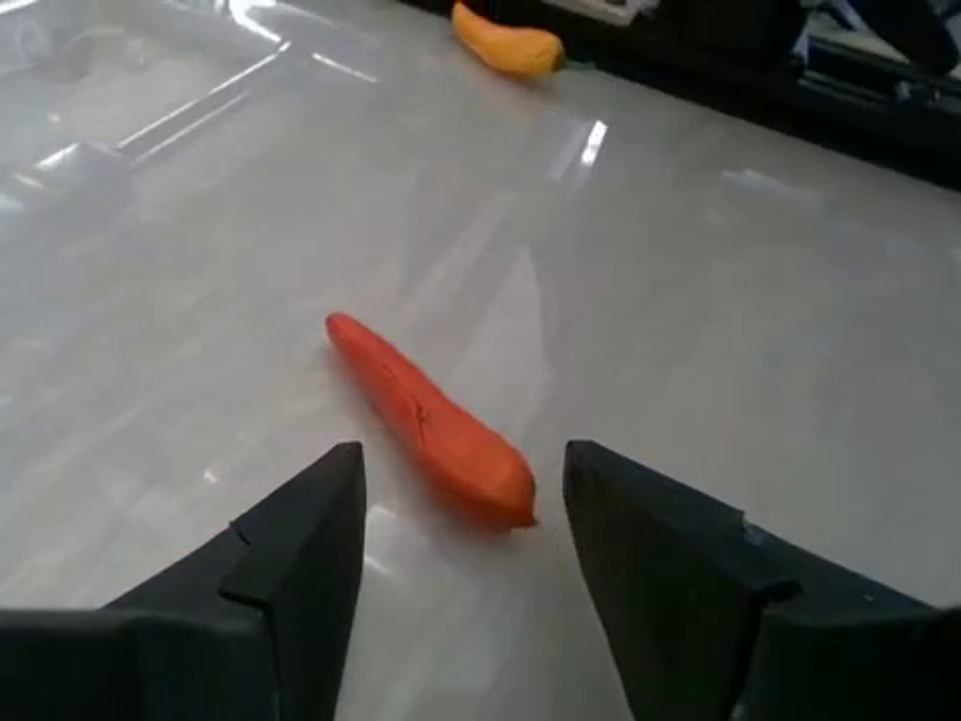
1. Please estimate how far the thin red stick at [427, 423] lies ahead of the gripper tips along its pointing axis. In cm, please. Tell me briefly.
0.7 cm from the fingertips.
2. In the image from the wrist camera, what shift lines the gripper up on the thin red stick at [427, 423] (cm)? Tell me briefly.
Approximately 0.6 cm to the left and 0.7 cm up.
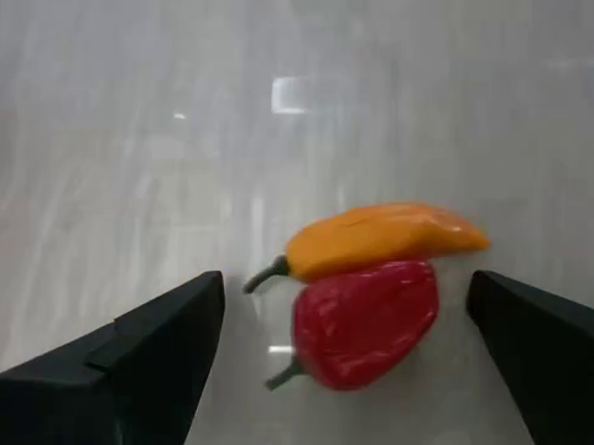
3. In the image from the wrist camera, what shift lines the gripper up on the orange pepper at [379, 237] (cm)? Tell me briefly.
Approximately 0.6 cm to the right and 1.9 cm up.
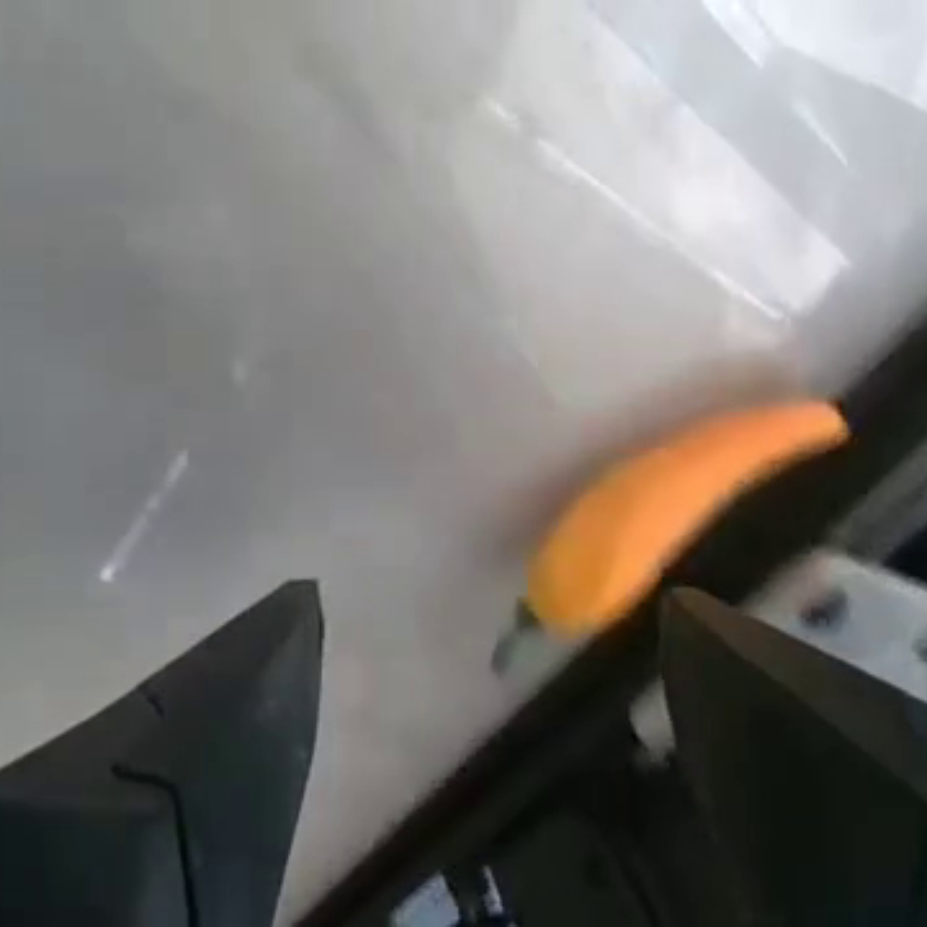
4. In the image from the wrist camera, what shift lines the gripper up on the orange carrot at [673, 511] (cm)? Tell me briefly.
Approximately 2.8 cm to the right and 0.5 cm up.
